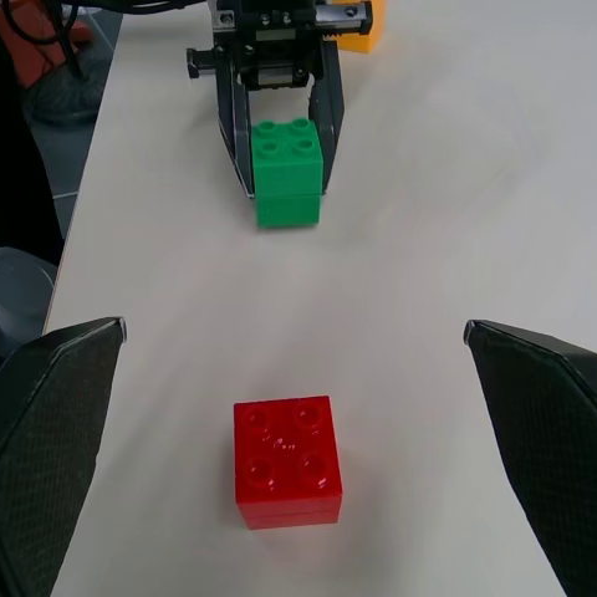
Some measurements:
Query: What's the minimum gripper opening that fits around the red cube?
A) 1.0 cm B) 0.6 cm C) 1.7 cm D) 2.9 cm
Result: D
